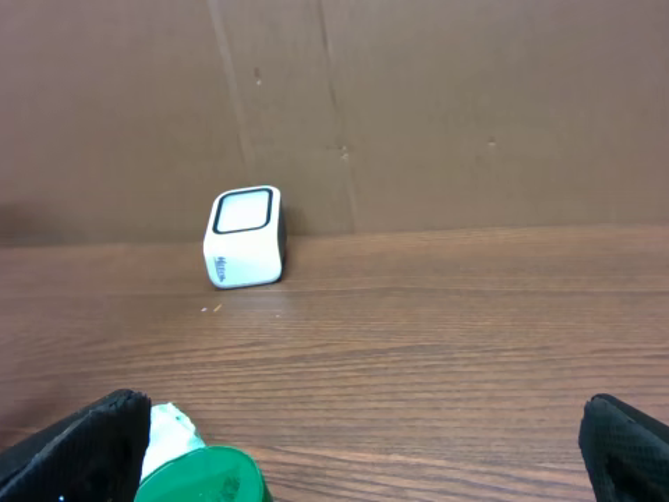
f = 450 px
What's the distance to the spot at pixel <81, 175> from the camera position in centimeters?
About 76.3 cm
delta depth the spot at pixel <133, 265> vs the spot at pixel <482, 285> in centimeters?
About 20.5 cm
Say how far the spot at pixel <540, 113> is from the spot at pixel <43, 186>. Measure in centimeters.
About 79.1 cm
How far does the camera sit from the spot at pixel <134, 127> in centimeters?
About 69.3 cm
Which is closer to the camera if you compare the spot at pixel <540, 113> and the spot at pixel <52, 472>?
The spot at pixel <52, 472>
